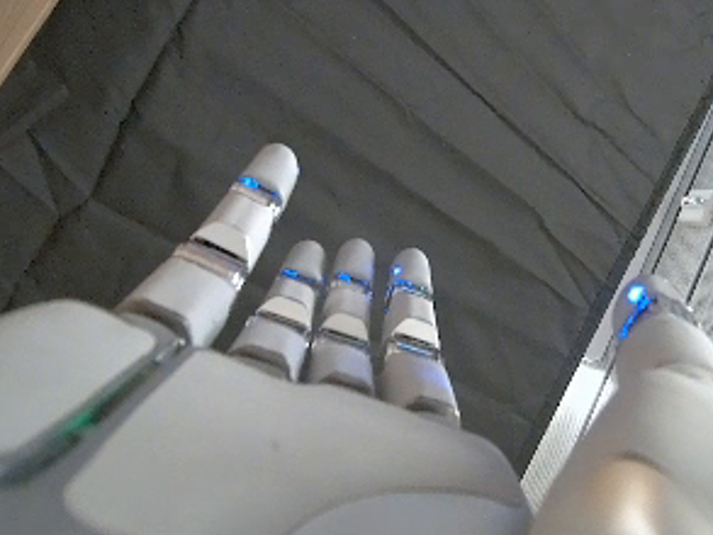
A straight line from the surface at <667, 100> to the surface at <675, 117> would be 3.4 centimeters long.
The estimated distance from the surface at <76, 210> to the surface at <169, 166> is 10.1 centimeters.
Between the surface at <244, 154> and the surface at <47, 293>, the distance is 24.9 centimeters.
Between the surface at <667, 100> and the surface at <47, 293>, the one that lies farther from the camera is the surface at <667, 100>.
